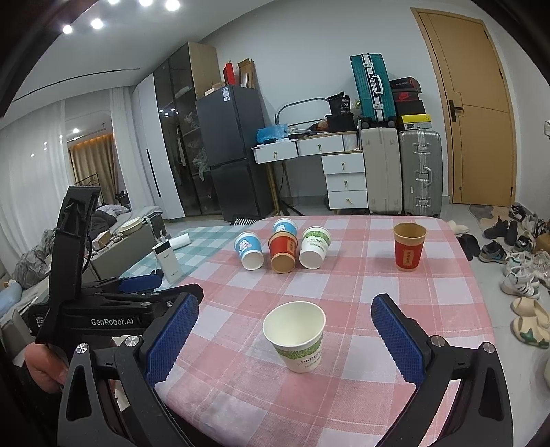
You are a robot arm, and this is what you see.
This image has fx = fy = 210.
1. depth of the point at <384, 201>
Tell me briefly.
Maybe 163.5 cm.
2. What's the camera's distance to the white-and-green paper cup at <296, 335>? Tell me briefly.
The depth is 27.7 cm.
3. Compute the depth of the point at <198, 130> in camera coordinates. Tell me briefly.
Approximately 214.9 cm.
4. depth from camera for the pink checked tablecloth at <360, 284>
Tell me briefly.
It's roughly 39.4 cm from the lens.
